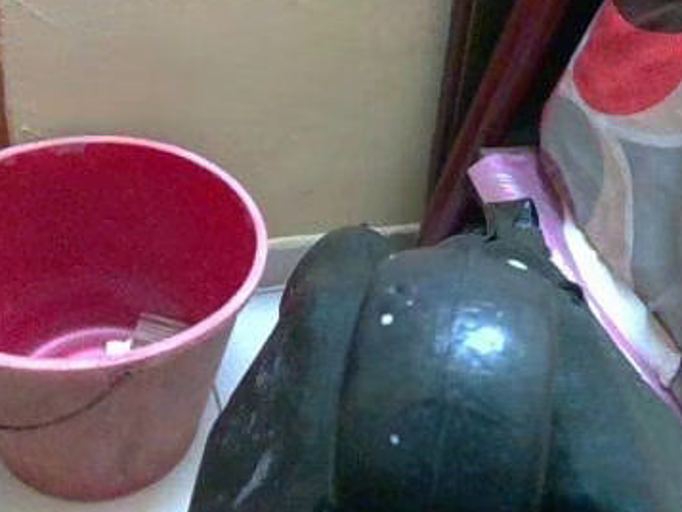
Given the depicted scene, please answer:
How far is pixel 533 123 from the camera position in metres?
0.77

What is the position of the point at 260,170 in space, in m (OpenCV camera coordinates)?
(-0.091, -0.098, 0.893)

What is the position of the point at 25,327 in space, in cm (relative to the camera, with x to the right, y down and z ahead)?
(-33.7, 7.6, 85.2)

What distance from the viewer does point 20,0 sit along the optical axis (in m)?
0.66

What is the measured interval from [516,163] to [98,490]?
52.3cm

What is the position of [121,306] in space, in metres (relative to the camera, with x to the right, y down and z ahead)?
(-0.247, 0.056, 0.892)

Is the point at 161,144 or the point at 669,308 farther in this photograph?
the point at 161,144

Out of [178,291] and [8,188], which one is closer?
[8,188]

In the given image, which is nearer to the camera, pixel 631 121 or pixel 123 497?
pixel 631 121

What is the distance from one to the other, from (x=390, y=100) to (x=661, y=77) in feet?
1.12

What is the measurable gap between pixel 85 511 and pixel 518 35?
63.0cm

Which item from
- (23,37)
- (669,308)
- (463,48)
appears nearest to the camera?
(669,308)

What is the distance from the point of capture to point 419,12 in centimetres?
79.3

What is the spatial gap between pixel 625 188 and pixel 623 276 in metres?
0.07

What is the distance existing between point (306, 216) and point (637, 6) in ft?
1.58

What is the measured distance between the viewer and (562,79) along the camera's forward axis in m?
0.70

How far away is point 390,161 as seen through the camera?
3.111 feet

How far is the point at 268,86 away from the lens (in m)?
0.81

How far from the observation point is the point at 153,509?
824mm

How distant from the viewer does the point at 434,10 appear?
796 millimetres

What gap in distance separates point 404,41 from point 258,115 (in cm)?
17.3

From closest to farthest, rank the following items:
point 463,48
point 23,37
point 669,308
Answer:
1. point 669,308
2. point 23,37
3. point 463,48

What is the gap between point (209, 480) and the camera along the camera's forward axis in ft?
0.22
